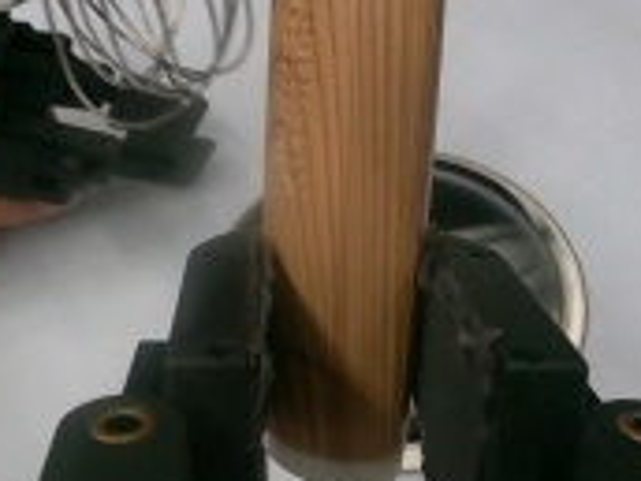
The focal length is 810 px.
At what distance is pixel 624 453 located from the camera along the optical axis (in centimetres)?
7.0

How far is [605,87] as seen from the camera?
38.3cm

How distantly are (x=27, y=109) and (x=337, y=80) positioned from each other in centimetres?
24.5

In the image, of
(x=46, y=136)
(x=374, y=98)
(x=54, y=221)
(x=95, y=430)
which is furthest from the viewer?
(x=54, y=221)

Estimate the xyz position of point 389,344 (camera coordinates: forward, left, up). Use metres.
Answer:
(0.101, -0.008, -0.013)

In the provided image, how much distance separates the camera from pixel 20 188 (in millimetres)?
299

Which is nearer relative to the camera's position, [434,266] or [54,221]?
[434,266]

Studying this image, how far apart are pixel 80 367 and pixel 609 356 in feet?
0.669

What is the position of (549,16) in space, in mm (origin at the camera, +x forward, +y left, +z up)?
(414, -112, 111)

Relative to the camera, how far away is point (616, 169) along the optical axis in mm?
355

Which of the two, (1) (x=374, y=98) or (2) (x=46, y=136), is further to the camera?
(2) (x=46, y=136)

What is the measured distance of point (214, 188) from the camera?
14.55 inches

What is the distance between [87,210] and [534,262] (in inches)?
7.78

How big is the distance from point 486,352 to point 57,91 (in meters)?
0.278

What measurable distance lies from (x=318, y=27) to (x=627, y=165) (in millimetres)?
293

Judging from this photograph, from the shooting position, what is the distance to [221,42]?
0.418 metres

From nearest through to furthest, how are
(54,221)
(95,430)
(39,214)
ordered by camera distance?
(95,430) → (39,214) → (54,221)

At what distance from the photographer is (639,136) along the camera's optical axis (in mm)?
364

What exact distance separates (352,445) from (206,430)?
0.107ft

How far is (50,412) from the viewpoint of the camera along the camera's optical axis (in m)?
0.310

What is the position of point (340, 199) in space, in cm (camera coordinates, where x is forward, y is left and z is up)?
(9.5, -0.2, 0.5)

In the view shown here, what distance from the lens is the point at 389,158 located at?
0.095 metres

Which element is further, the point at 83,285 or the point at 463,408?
the point at 83,285
